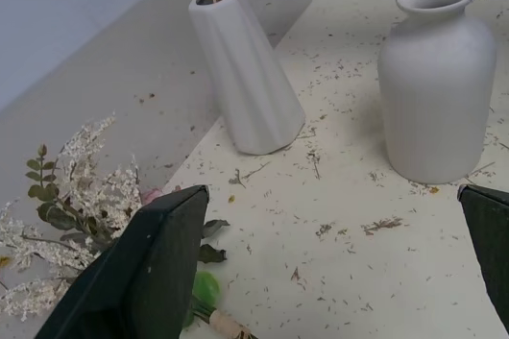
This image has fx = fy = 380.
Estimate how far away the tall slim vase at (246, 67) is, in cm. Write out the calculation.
Real size ≈ 5.5 cm
Opposite edges: (213, 83), (274, 55)
Size in pixels = sqrt((274 - 213)^2 + (83 - 55)^2) = 67 px
Depth = focal length * real size / size in pixels = 380 * 5.5 / 67 = 31.2 cm
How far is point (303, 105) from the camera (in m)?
0.397
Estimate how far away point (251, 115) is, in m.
0.324
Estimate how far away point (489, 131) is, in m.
0.315
